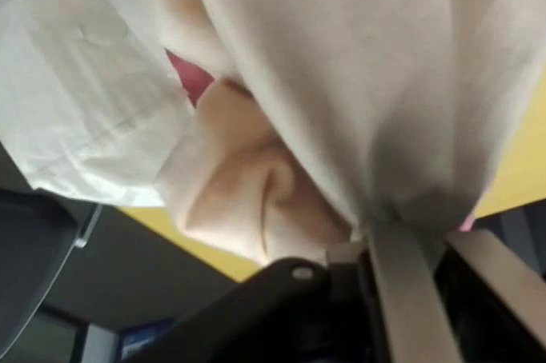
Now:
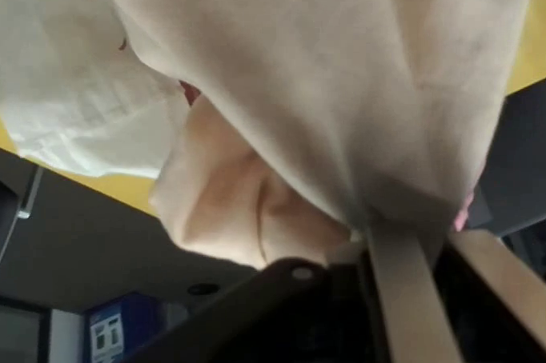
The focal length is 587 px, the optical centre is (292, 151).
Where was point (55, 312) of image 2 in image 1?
[92, 327]
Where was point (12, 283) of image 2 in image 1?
[58, 297]
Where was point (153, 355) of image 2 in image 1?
on the gripper
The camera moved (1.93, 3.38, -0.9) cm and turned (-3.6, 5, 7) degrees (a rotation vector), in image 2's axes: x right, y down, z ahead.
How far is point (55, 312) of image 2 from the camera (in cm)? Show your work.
Same point in image 1: (92, 327)
Lens distortion: small
With the camera's turn undone = (92, 327) rotated by (3.6, -5, -7) degrees = (59, 319)
Disparity in y = 319 − 312 = 7 px, too small to triangulate
Estimated depth ≈ 322.4 cm
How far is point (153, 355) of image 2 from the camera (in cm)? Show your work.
Same point in image 1: it moves with the camera, so can't triangulate
Estimated depth ≈ 9.2 cm
